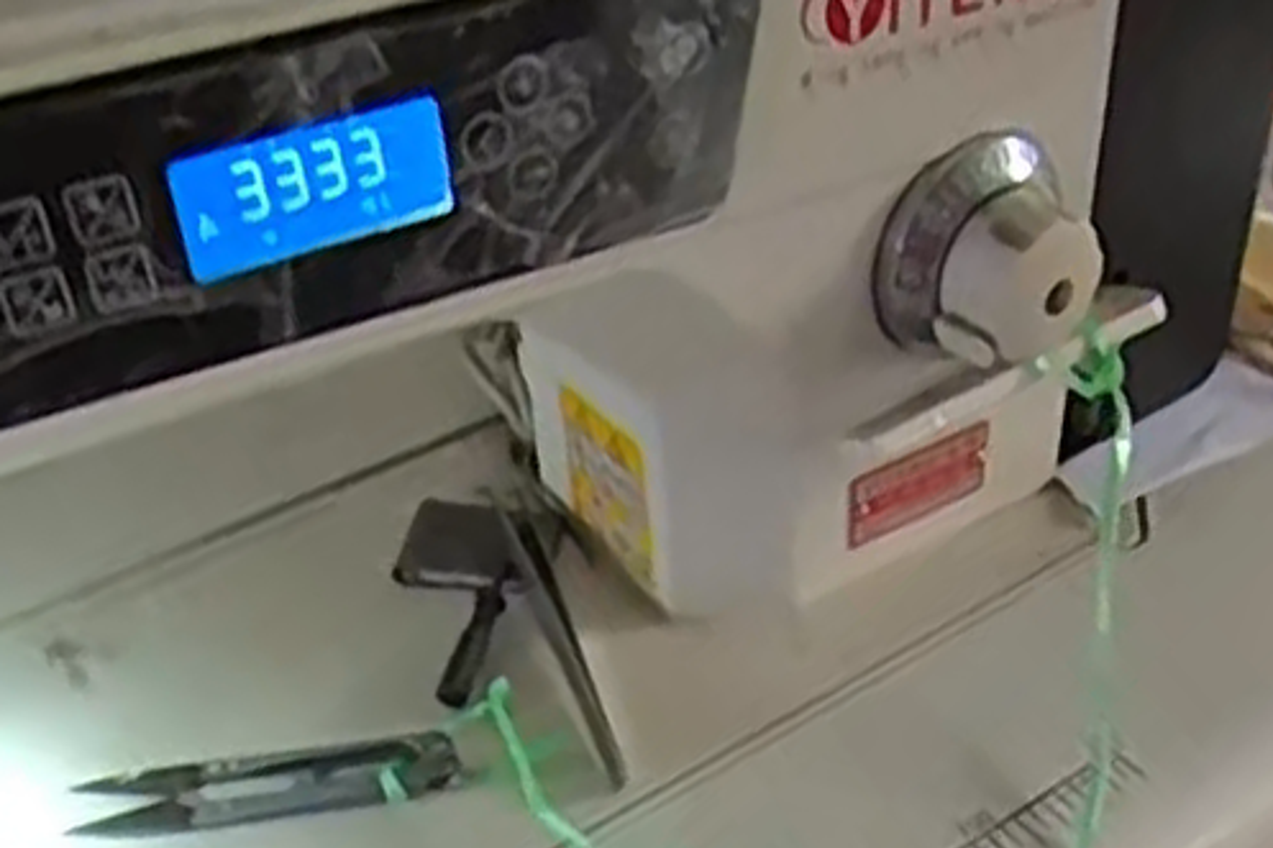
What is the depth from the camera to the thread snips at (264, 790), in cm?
44.8
